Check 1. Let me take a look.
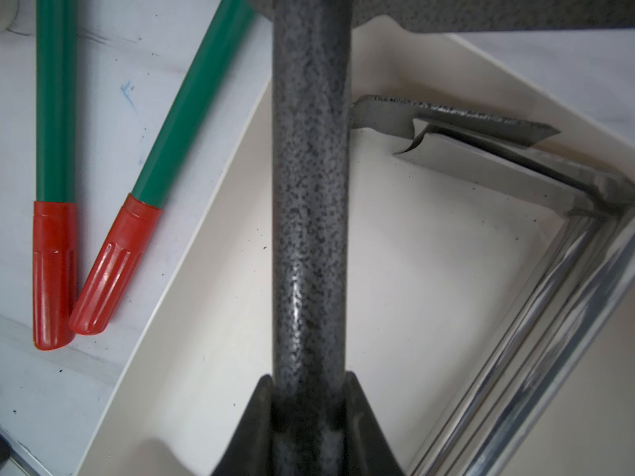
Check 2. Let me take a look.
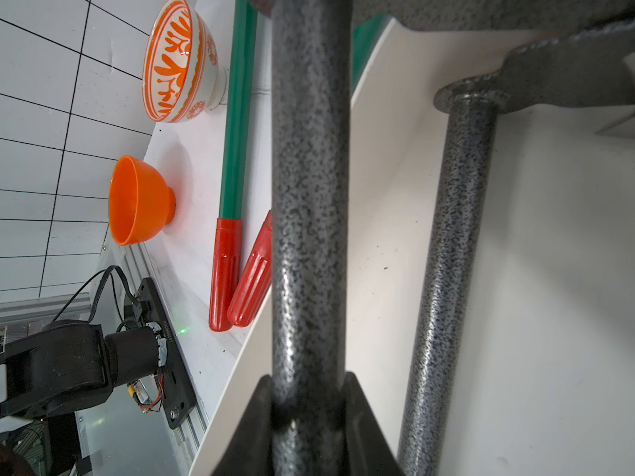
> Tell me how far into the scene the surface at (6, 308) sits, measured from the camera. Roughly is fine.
About 498 mm.
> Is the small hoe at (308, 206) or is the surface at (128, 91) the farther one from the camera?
The surface at (128, 91).
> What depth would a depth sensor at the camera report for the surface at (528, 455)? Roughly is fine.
About 138 mm.
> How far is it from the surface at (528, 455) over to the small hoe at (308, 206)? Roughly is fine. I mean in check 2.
About 169 mm.
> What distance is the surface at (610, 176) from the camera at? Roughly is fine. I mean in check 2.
About 126 mm.
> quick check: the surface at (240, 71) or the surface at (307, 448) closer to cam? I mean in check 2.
The surface at (307, 448).
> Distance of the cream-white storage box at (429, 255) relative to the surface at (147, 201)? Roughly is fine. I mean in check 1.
About 211 mm.
